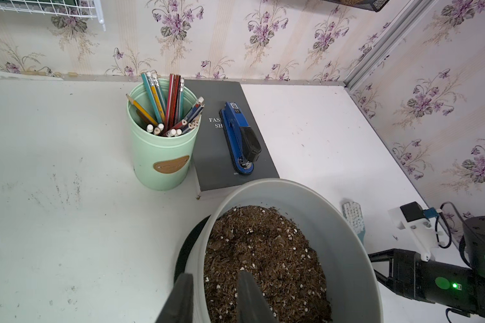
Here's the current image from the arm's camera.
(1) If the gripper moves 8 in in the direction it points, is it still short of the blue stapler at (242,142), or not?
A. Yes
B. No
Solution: A
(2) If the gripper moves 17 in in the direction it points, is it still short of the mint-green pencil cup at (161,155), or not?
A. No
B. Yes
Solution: A
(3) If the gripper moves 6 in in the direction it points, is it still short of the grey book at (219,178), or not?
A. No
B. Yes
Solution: B
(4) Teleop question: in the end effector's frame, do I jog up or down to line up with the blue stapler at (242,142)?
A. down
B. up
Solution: A
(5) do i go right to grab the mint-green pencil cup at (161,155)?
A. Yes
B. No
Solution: B
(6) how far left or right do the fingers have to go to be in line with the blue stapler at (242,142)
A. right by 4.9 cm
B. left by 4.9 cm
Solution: A
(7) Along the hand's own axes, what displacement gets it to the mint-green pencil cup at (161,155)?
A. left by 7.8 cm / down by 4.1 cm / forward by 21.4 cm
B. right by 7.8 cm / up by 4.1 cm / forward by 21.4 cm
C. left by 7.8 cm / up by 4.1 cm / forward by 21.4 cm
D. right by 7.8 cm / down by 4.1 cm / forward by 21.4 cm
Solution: A
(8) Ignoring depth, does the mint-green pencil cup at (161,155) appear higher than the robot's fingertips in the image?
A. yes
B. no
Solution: A
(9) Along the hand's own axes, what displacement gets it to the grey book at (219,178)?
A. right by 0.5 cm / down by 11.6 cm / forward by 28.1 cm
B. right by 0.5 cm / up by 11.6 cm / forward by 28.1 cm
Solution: A
